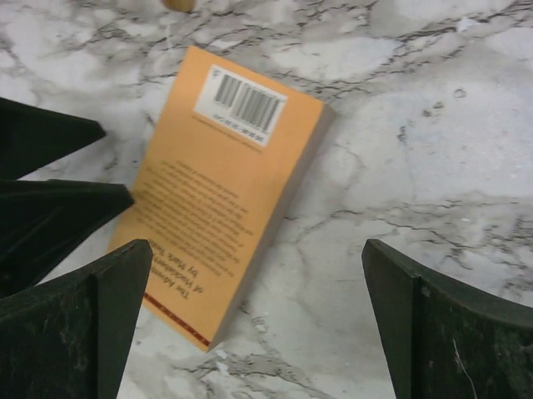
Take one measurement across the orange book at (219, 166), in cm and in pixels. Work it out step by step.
True size ≈ 17.1 cm
Edges: (149, 307), (264, 76)
Size in pixels = √((264 − 149)² + (307 − 76)²) = 258 px
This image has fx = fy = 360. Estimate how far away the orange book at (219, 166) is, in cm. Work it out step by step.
Distance = focal length × true size / size in pixels = 360 × 17.1 / 258 = 23.9 cm
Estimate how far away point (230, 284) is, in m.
0.225
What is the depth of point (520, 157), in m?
0.186
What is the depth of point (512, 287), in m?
0.189
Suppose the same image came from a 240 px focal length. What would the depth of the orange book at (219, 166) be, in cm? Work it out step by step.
Distance = focal length × true size / size in pixels = 240 × 17.1 / 258 = 15.9 cm
